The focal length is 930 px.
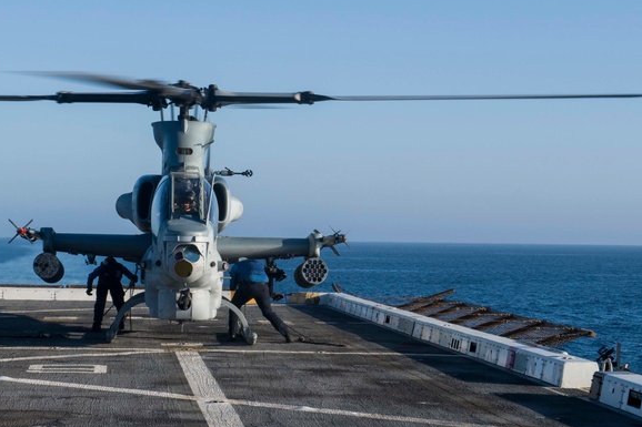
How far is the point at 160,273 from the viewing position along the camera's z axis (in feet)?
68.4

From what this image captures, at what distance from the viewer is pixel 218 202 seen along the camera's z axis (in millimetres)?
24499

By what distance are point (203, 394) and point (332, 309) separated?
21.8 meters

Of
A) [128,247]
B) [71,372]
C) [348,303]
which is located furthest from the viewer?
[348,303]

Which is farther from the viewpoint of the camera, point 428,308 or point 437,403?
point 428,308

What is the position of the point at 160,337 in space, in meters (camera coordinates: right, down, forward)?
(-4.35, 3.38, 25.00)

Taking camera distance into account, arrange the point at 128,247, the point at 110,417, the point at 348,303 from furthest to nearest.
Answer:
the point at 348,303
the point at 128,247
the point at 110,417

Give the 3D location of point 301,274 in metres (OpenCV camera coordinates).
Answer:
(-0.55, 1.71, 26.02)

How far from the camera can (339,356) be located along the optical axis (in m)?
22.6

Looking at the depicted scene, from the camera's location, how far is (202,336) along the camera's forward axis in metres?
25.6

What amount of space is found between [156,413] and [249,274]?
10.8 metres

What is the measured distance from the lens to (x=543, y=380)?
1924 cm

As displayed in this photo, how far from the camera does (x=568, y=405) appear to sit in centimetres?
1676

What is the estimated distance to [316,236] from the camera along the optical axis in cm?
2562

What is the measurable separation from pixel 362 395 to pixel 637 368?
121 ft

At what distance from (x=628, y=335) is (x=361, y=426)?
57.2 m

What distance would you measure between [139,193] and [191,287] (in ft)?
13.5

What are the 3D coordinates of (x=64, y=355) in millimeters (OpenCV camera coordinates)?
(-5921, 3292, 21143)

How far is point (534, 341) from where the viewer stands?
97.6 ft

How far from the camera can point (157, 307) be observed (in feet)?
69.4

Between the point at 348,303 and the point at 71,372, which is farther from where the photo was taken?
the point at 348,303

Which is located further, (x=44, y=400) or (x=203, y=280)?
(x=203, y=280)

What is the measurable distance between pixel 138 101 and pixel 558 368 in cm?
1209
